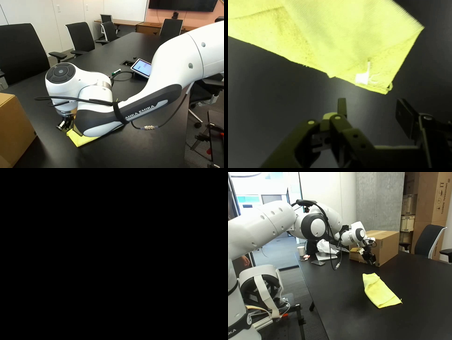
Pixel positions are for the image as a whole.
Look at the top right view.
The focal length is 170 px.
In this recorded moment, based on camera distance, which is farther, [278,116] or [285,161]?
[278,116]

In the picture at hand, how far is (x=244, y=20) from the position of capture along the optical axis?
0.788 ft

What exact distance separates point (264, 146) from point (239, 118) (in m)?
0.09

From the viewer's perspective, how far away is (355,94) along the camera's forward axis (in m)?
0.28

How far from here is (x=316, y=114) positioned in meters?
0.33

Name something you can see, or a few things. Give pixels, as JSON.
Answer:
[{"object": "cloth", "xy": [340, 35]}]

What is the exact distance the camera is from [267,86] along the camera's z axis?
1.031 ft

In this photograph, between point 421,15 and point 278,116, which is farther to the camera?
point 278,116

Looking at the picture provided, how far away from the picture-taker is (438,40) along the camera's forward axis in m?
0.21

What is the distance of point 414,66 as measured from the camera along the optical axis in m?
0.23

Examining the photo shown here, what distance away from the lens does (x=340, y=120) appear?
12.0 cm

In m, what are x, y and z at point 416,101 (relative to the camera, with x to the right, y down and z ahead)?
(0.117, 0.027, 0.261)

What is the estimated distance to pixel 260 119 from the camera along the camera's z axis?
37.2 cm

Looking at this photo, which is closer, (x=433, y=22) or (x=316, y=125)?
(x=316, y=125)

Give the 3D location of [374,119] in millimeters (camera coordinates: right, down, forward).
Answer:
(60, 62, 296)

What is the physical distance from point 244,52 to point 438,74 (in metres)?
0.30

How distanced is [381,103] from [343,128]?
0.18 m

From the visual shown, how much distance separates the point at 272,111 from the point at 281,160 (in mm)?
289
